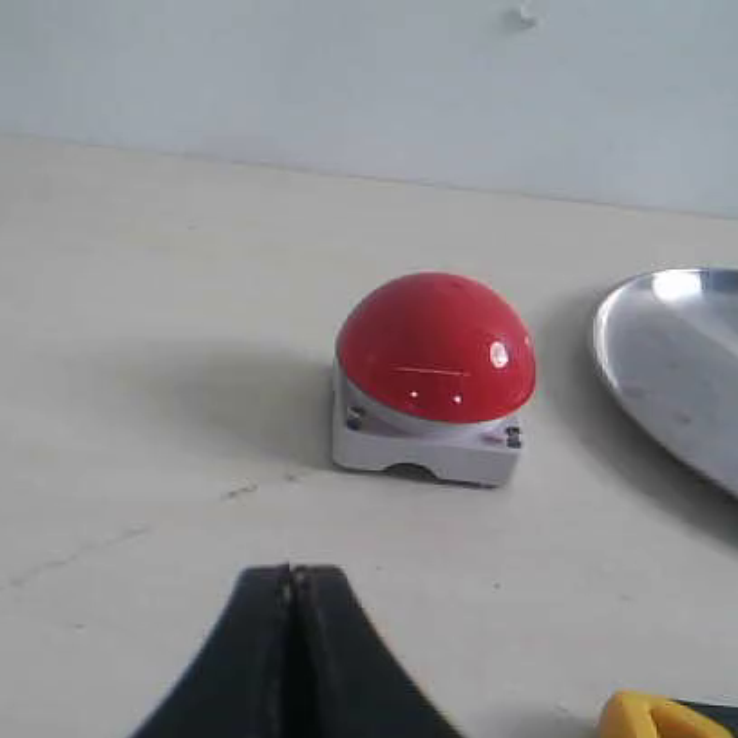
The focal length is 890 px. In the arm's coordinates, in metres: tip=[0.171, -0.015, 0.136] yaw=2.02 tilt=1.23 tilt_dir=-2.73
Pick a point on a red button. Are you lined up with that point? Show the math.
Red button: at (435, 350)
Where the gripper would land if lowered straight down: below the picture
Gap right in the picture ≈ 0.075 m
Gap up in the picture ≈ 0.232 m
Picture right, in the arm's axes = (cos(yaw), sin(yaw)) = (cos(2.02), sin(2.02)) = (-0.434, 0.901)
Picture up, in the arm's axes = (-sin(yaw), cos(yaw)) = (-0.901, -0.434)
Move = gap right * picture right + gap up * picture up = 0.075 * (-0.434, 0.901) + 0.232 * (-0.901, -0.434) = (-0.242, -0.033) m
New position = tip + move = (0.171, -0.015) + (-0.242, -0.033) = (-0.071, -0.048) m
Length of the move = sqrt((-0.242)^2 + (-0.033)^2) = 0.244 m
Lined up (within 0.02 m)? 0.244 >= 0.02, so no
